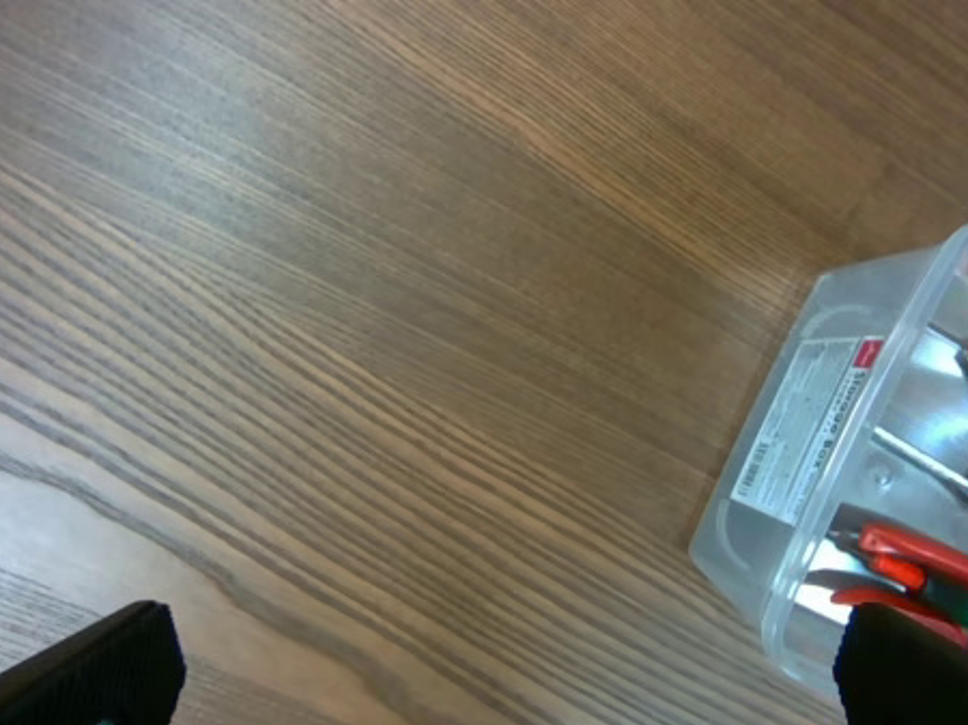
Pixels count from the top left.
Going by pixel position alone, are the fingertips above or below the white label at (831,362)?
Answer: below
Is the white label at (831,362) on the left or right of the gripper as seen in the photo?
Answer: right
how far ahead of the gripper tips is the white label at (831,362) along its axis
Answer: 193 mm
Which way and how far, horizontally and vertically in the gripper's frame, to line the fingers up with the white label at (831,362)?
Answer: 131 mm right, 45 mm down
